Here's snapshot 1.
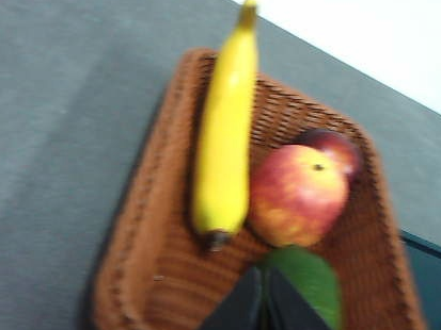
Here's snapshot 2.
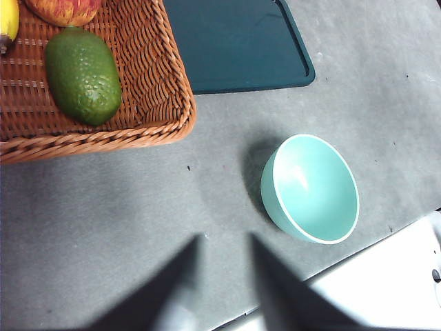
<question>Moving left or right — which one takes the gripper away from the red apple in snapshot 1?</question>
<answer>Left.</answer>
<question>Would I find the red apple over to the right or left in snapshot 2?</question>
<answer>Left.</answer>
